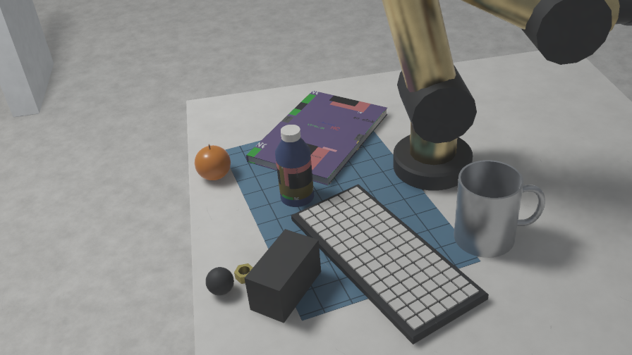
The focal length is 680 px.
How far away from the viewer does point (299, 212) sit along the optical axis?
1.074 metres

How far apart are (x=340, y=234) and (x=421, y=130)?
0.666ft

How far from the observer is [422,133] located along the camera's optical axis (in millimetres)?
1052

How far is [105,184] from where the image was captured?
93.76 inches

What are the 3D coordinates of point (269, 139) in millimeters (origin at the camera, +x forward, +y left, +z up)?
(1236, 84, 68)

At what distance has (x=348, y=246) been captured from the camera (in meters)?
1.001

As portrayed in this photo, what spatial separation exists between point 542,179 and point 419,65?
0.304 m

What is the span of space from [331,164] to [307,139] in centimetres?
8.9

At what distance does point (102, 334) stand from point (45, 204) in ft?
2.186

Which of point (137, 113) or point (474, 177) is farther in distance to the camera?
point (137, 113)

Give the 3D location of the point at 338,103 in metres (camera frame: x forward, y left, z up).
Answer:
(1.318, -0.044, 0.143)

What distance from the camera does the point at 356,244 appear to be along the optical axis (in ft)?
3.293

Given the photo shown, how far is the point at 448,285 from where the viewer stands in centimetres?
92.8

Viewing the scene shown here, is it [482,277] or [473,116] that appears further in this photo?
[473,116]

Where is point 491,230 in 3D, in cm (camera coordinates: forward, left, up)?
(95.6, -24.6, -7.5)

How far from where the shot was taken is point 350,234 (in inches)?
40.29

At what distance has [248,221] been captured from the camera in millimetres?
1087

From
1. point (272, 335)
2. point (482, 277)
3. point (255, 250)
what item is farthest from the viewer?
point (255, 250)

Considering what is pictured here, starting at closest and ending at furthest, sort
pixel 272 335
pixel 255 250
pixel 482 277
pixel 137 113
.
1. pixel 272 335
2. pixel 482 277
3. pixel 255 250
4. pixel 137 113

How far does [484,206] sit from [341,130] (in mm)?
384

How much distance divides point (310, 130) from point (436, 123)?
0.285 meters

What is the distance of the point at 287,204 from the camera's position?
1109mm
